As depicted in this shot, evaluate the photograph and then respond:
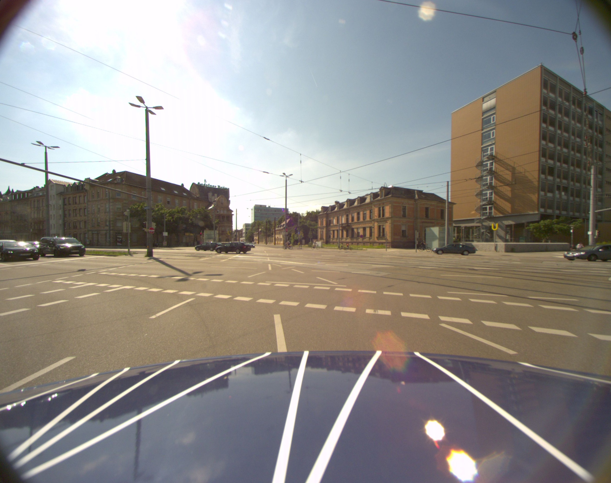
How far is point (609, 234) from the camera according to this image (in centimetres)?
3947

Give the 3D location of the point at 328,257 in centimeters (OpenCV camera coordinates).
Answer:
(208, 134, 2053)

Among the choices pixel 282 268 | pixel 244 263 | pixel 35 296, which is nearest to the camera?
pixel 35 296

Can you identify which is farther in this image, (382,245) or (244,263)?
(382,245)

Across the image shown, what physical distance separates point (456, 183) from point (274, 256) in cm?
6107

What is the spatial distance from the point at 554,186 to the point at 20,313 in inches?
3015

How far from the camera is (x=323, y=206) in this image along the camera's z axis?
246ft

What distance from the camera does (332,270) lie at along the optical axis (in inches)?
476

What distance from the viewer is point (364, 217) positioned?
55.4 metres

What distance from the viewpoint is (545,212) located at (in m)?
46.0

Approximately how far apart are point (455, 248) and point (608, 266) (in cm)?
1323

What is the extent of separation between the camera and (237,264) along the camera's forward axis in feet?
48.3

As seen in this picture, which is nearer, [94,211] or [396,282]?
[396,282]

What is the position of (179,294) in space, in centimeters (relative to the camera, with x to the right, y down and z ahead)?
(-406, 160, 682)

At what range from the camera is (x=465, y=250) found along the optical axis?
26.5m

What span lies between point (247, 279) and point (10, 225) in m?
119

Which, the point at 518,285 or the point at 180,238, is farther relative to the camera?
the point at 180,238

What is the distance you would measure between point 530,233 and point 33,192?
5520 inches

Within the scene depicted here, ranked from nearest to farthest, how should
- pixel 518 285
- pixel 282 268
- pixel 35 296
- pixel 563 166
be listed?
pixel 35 296
pixel 518 285
pixel 282 268
pixel 563 166

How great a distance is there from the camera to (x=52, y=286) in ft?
27.8

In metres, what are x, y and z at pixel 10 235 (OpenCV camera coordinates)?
(-102.08, -2.86, 74.09)

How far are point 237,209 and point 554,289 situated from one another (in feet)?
251

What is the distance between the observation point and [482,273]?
10997 mm
